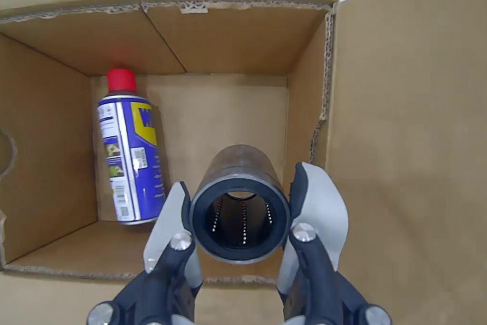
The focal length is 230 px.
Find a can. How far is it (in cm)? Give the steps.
Position in the image: (130, 156)
Edges: (116, 68), (144, 223)
Apparent span = sqrt((144 - 116)^2 + (223 - 68)^2) = 158 px
Real span ≈ 19.8 cm
Depth = focal length * real span / apparent span = 230 * 19.8 / 158 = 28.8 cm
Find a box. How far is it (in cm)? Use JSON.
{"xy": [402, 131], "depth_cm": 13.9}
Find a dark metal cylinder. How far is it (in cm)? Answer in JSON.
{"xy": [236, 161], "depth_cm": 12.1}
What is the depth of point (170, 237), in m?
0.094
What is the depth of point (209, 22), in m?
0.197
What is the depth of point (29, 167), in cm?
23.5
